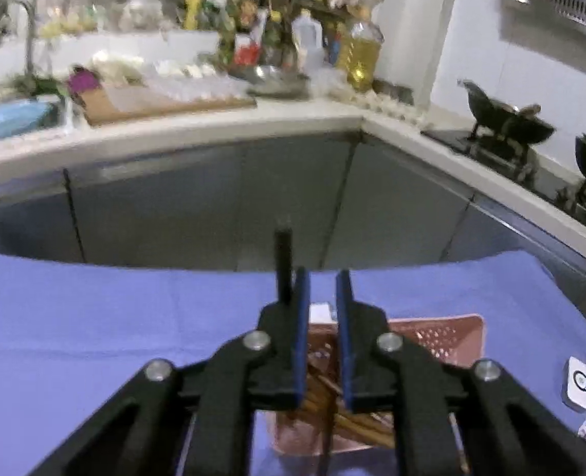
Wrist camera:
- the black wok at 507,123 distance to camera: 67.2 cm.
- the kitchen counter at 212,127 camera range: 56.0 cm.
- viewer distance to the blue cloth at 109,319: 30.7 cm.
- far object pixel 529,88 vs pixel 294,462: Pixel 529,88.
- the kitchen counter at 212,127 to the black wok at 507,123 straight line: 74.2 cm.
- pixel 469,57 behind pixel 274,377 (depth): 88.9 cm.
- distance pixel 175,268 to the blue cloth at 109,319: 39.9 cm.
